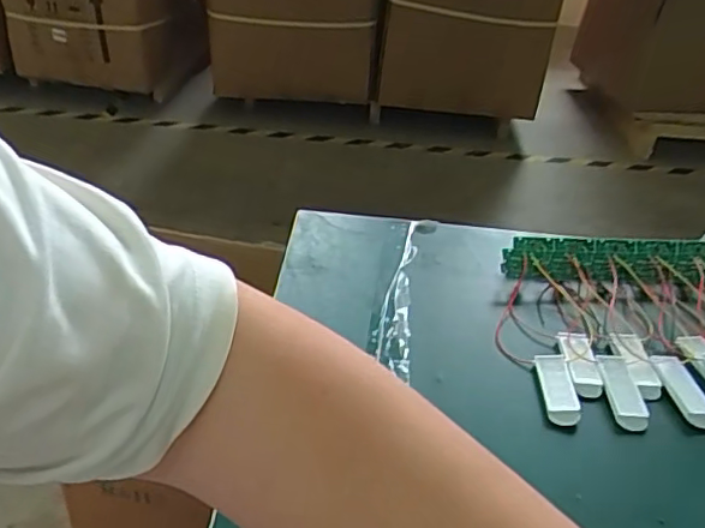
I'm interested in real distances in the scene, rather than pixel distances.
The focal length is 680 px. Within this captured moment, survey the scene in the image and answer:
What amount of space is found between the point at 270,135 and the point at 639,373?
2.21m

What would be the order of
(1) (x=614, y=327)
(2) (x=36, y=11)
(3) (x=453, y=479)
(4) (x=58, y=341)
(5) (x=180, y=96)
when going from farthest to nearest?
(5) (x=180, y=96) → (2) (x=36, y=11) → (1) (x=614, y=327) → (3) (x=453, y=479) → (4) (x=58, y=341)

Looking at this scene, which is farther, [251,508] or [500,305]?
[500,305]

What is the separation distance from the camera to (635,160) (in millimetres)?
2570

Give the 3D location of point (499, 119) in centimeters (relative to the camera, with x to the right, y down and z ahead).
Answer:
(54.1, -53.6, 256.2)

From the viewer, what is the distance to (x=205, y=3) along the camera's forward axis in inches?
96.45

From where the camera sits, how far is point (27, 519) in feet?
3.83

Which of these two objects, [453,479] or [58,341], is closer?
[58,341]

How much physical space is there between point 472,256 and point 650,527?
0.26m

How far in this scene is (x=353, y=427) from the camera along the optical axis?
0.826 feet

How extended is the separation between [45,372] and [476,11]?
7.783 ft

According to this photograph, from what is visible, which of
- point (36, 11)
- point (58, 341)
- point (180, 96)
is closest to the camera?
point (58, 341)

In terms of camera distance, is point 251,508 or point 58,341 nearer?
point 58,341

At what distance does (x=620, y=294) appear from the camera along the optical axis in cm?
56.0

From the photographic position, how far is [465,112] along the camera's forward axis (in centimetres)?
257.3

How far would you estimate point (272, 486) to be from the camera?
0.25 m

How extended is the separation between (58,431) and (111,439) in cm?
2.0

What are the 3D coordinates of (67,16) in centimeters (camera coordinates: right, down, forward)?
(-97.3, -84.8, 230.2)

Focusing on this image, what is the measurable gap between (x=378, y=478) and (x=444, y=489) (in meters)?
0.02

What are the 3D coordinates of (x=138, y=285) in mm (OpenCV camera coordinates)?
(-76, 7, 239)

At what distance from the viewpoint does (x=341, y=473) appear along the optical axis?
0.24 meters

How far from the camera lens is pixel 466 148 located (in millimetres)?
2539

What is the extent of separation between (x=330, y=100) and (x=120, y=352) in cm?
244.7
